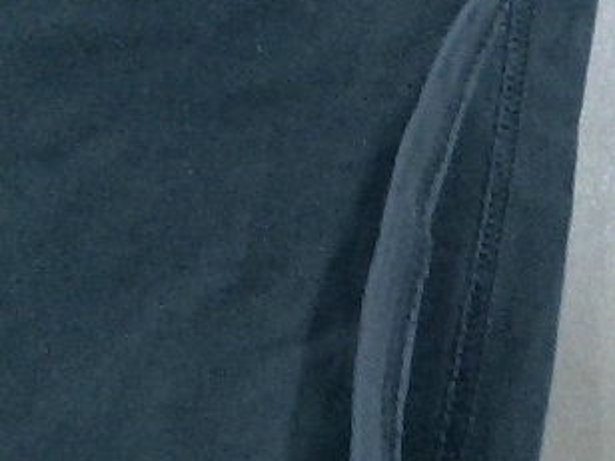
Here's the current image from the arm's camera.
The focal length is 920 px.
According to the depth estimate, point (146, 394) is 0.197 metres from the camera.
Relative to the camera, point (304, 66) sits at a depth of 0.216 metres.
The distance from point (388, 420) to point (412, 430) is 0.006 metres.
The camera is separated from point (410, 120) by 0.211 metres.
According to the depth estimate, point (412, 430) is 0.191 metres from the camera.
